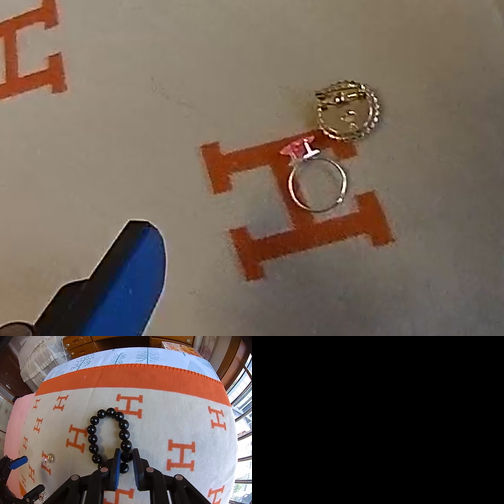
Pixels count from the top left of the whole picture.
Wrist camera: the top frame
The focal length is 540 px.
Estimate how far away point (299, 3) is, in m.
0.181
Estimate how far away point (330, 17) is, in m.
0.178
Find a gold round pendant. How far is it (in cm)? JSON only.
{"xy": [349, 110], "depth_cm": 16.3}
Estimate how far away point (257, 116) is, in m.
0.168
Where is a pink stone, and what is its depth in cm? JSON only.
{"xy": [318, 175], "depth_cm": 16.0}
